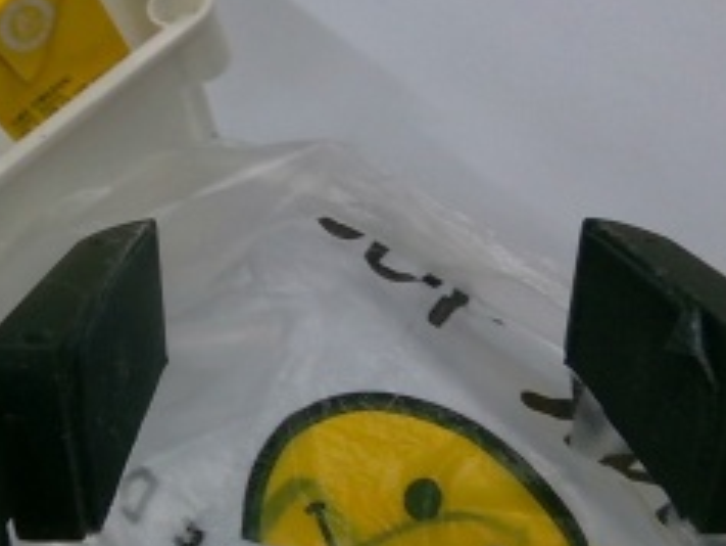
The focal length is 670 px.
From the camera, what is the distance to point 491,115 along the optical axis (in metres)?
0.252

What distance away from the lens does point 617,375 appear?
0.094 meters

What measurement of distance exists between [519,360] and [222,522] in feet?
0.338

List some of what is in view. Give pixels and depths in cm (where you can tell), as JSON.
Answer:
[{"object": "clear crinkled plastic bag", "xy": [402, 384]}, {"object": "white rectangular plastic tub", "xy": [188, 7], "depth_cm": 18.5}]

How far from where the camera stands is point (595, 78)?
0.830ft

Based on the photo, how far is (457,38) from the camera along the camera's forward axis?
267 millimetres

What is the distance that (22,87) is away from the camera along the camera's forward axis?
0.168 m

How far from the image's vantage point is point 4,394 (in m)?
0.068

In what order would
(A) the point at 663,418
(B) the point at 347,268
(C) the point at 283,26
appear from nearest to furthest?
(A) the point at 663,418
(B) the point at 347,268
(C) the point at 283,26

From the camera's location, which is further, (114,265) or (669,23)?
(669,23)

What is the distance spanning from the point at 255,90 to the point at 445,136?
0.081 metres

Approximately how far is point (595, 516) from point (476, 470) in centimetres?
3.4

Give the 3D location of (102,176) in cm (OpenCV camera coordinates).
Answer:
(-7.8, -2.9, 19.5)

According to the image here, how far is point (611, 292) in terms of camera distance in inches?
3.69

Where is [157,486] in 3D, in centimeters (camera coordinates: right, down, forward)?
(-6.4, 6.7, 20.8)

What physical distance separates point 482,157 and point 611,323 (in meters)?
0.160

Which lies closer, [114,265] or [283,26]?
[114,265]

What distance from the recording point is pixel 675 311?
0.263 ft
